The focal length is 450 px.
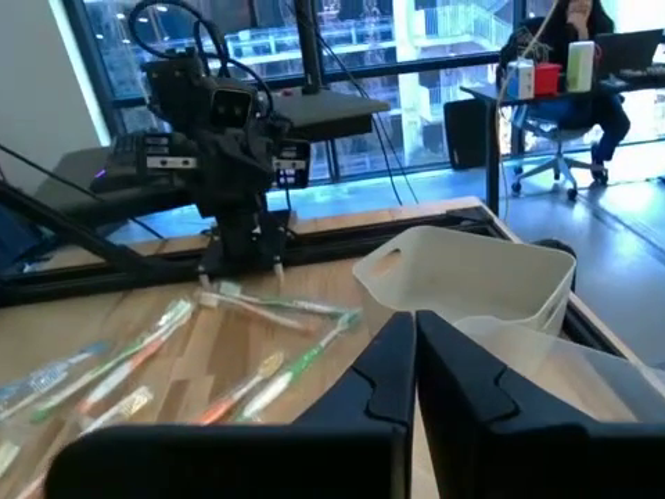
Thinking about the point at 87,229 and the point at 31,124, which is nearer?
the point at 87,229

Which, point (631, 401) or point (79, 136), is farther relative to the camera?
point (79, 136)

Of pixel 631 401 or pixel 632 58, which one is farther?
pixel 632 58

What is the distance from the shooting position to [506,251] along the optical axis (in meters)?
0.47

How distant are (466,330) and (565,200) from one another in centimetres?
301.0

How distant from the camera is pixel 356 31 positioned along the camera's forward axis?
127.57 inches

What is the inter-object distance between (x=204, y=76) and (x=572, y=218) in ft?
8.95

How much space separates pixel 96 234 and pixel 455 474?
684 millimetres

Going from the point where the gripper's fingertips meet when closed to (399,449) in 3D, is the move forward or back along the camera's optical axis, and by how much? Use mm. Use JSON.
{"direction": "back", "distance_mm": 73}

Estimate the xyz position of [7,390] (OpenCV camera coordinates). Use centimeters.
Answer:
(-32.9, 14.3, 48.9)

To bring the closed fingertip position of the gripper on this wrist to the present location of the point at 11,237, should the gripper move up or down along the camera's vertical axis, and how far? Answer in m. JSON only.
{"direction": "up", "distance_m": 0.036}

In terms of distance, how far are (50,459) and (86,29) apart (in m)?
3.66

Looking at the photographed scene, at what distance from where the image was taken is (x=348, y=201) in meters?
3.29

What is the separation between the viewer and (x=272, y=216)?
0.73 meters

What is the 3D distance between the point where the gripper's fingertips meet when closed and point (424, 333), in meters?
0.02

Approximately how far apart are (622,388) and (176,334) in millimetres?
473

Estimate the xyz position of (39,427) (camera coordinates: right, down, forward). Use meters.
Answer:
(-0.268, 0.164, 0.438)

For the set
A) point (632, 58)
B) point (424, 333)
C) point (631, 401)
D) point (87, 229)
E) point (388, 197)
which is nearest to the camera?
point (424, 333)

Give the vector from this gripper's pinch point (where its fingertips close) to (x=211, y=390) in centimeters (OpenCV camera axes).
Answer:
(-13.9, 12.0, 34.6)

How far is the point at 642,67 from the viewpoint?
6.940 ft

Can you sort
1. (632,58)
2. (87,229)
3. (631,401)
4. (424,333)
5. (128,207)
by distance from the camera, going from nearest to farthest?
1. (424,333)
2. (631,401)
3. (87,229)
4. (128,207)
5. (632,58)

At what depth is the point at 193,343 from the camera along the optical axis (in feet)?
1.75

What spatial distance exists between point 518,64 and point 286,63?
1718mm

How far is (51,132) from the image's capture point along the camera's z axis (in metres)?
3.38

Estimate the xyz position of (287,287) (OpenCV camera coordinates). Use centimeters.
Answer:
(-5.9, 5.2, 62.2)

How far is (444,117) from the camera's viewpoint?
329.0 cm

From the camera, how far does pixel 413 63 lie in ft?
10.77
